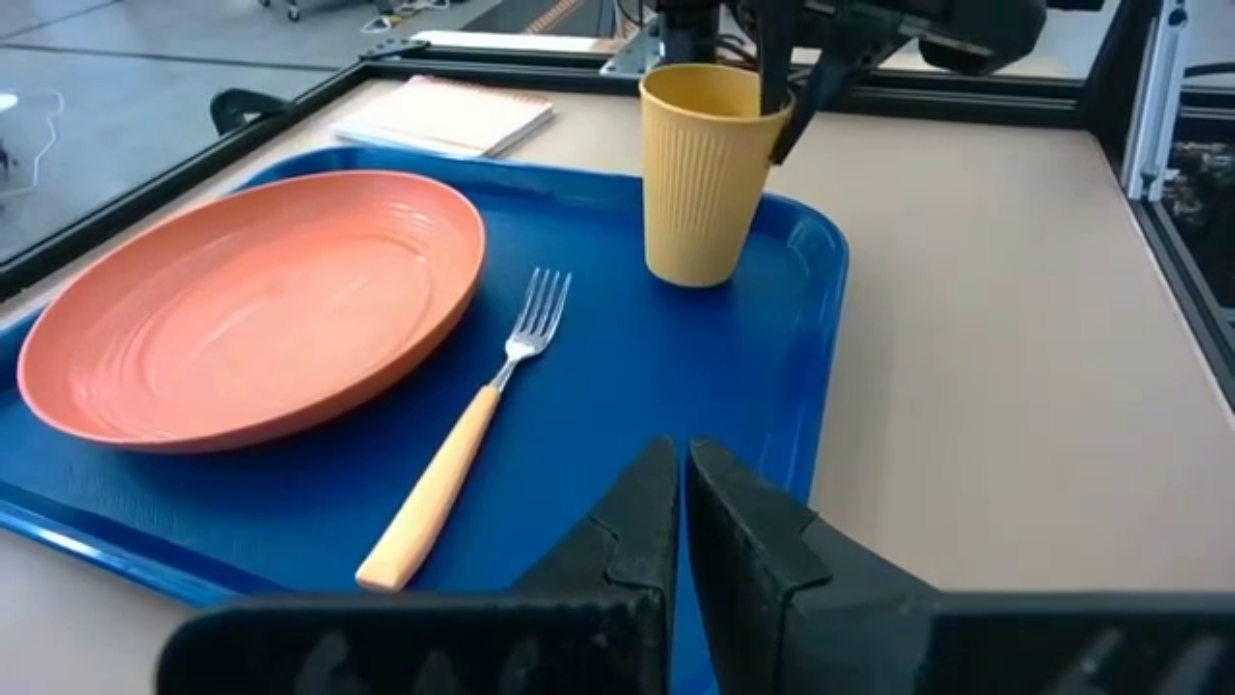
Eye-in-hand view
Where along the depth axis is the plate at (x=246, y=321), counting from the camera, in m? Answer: Maybe 0.392 metres.
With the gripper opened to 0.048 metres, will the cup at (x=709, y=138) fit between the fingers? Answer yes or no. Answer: No.
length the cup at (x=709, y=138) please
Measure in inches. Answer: 4.9 inches, roughly.
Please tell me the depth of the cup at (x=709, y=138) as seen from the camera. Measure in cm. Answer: I'd say 31.1 centimetres.
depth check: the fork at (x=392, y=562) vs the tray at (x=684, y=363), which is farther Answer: The farther one is the tray.
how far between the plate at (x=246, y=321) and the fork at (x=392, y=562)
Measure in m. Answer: Around 0.224 metres, point to point.
